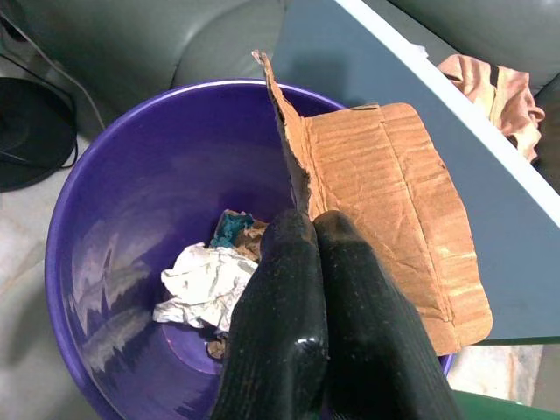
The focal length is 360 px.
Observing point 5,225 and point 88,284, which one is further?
point 5,225

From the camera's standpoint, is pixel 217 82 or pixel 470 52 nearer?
pixel 217 82

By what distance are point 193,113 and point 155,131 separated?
3.3 centimetres

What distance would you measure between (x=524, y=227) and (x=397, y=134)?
168 millimetres

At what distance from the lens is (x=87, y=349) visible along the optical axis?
8.18 inches

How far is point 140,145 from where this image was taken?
26.3 centimetres

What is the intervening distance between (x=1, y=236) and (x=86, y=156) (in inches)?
24.76

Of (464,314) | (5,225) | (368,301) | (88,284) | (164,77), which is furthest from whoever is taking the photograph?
(5,225)

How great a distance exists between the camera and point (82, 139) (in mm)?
815

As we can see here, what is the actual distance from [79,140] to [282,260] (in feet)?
2.942

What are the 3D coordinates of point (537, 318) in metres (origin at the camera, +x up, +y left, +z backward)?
(-0.093, -0.208, -0.288)

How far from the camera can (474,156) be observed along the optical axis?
10.52 inches

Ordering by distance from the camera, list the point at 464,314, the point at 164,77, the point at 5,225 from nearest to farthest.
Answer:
the point at 464,314, the point at 164,77, the point at 5,225

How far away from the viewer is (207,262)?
0.438 m

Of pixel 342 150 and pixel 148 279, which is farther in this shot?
pixel 148 279

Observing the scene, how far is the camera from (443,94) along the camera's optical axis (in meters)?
0.264

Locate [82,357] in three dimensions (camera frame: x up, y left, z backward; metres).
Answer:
(-0.081, 0.106, -0.189)

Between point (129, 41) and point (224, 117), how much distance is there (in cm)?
33.0

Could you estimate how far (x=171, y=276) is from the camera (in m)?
0.419

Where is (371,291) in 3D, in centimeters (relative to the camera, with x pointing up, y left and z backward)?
(-1.5, -1.6, -6.2)

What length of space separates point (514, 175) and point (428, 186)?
0.488ft

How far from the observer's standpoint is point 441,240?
0.136 meters

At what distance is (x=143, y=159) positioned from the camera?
0.276 metres
